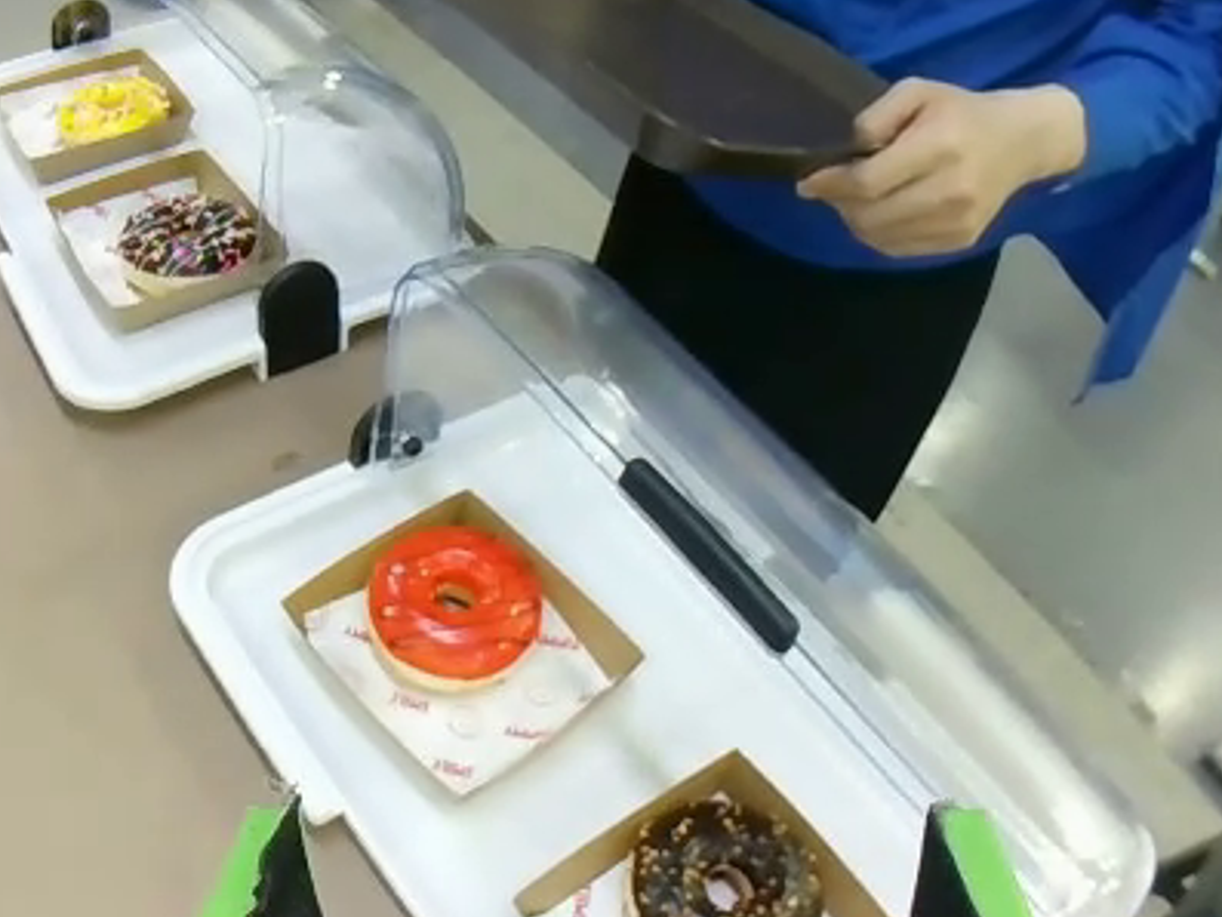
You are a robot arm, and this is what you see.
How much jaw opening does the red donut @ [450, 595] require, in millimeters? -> 86 mm, roughly.
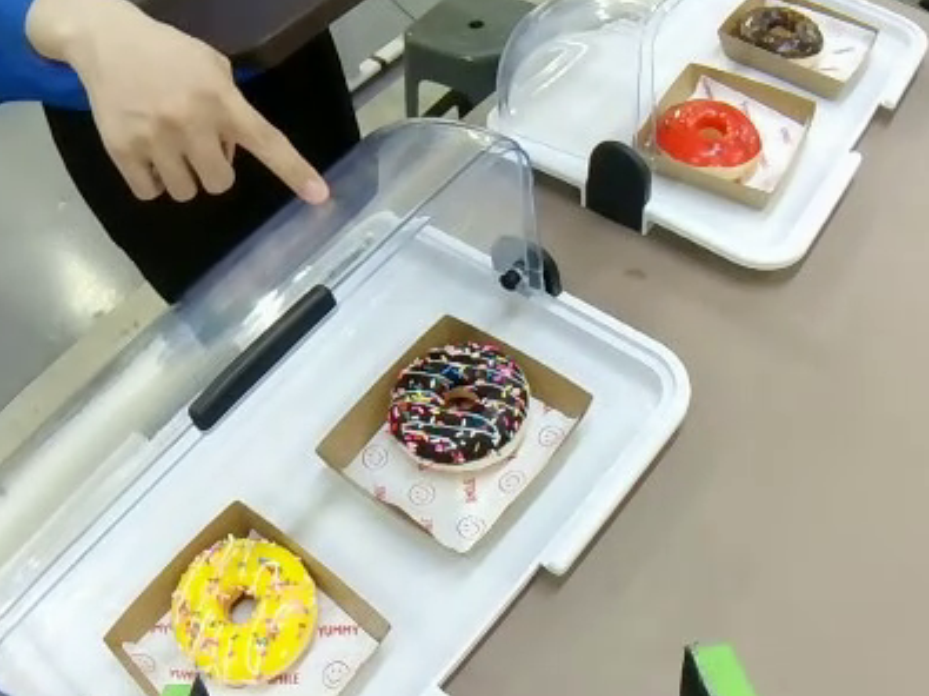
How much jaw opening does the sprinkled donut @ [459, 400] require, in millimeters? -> 90 mm, roughly.
